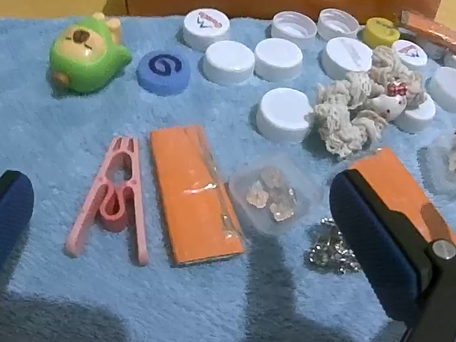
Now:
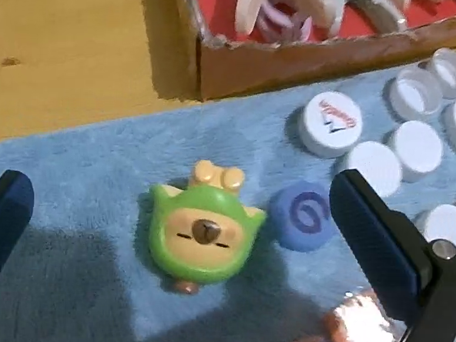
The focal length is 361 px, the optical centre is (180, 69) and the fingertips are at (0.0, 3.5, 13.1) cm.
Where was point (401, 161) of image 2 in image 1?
[257, 56]
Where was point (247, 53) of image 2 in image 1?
out of view
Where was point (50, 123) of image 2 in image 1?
[27, 14]
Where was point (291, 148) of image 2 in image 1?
[175, 42]
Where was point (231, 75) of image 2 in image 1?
out of view
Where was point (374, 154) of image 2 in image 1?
[231, 47]
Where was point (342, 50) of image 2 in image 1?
out of view
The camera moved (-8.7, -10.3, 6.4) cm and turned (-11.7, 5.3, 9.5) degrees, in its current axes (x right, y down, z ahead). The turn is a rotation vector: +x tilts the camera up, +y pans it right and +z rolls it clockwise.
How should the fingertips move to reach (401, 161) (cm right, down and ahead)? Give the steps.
In image 1: (257, 56)
Lens distortion: too large to triangulate
Depth by eye ≈ 14.9 cm
Right of the camera ≈ 10.8 cm
Down from the camera ≈ 4.5 cm
Offset = (right, down, depth) − fingertips = (10.8, 4.5, 14.9) − (0.0, 3.5, 13.1) = (10.8, 1.0, 1.8) cm
Would the fingertips close on that exact spot? no
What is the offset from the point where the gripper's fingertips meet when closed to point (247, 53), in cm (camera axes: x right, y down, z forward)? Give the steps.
In image 1: out of view, so can't triangulate
Depth by eye ≈ 15.9 cm
Right of the camera = (x − centre x) × depth ÷ focal length = (247 − 180) × 15.9 ÷ 361 = 3.0 cm
Down from the camera = (y − centre y) × depth ÷ focal length = (53 − 69) × 15.9 ÷ 361 = -0.7 cm
Offset = (right, down, depth) − fingertips = (3.0, -0.7, 15.9) − (0.0, 3.5, 13.1) = (3.0, -4.2, 2.8) cm
Would the fingertips close on that exact spot? no
